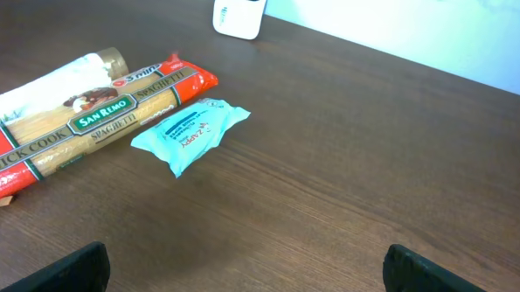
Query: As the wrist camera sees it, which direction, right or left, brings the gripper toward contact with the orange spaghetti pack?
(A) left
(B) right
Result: (A) left
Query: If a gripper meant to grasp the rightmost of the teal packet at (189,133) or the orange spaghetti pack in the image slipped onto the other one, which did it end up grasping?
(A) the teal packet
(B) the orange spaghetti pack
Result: (B) the orange spaghetti pack
